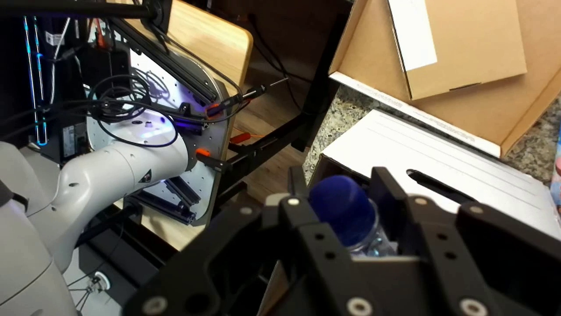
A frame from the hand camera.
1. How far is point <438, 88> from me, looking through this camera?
534 mm
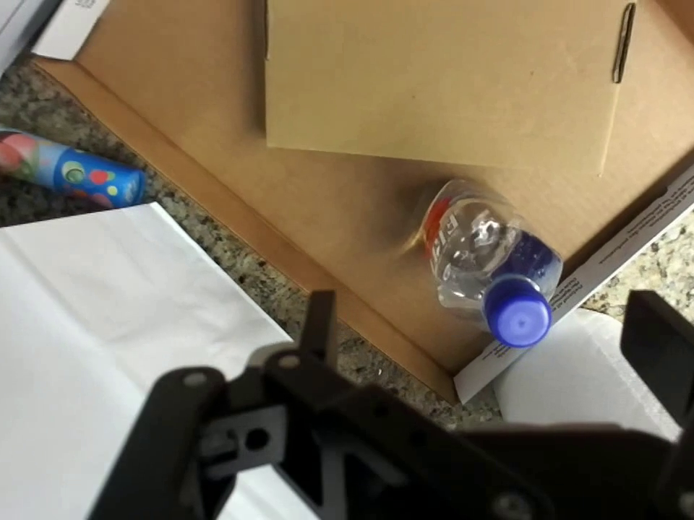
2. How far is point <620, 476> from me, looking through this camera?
83 mm
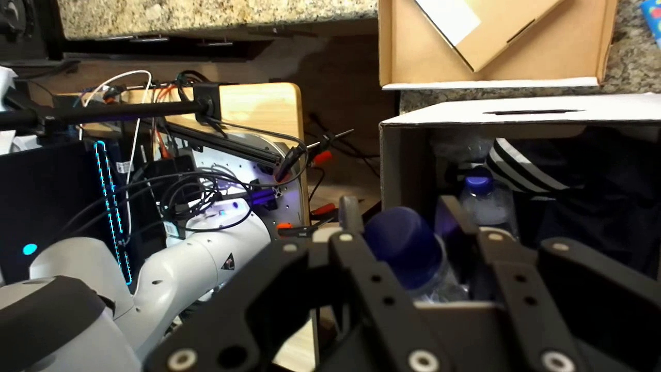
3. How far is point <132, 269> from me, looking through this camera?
1010 mm
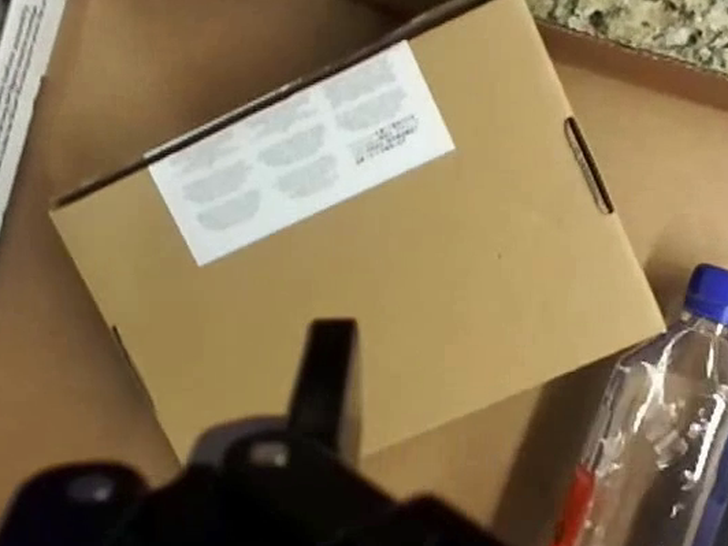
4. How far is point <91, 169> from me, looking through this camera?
516 mm
